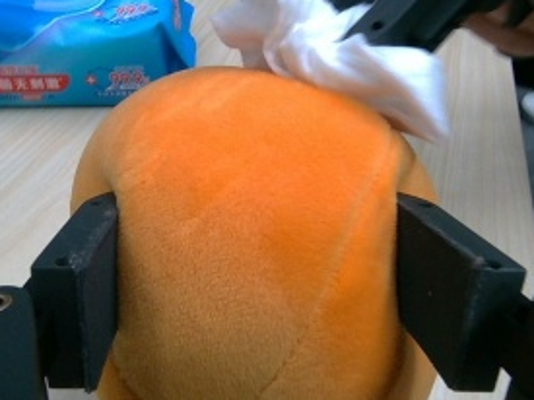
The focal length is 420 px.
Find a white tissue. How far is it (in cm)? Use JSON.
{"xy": [284, 26], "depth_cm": 10.3}
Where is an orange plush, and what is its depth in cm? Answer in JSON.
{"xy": [255, 169], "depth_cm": 8.1}
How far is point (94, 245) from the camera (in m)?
0.069
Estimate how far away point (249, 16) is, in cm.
10.6
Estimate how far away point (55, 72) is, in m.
0.265
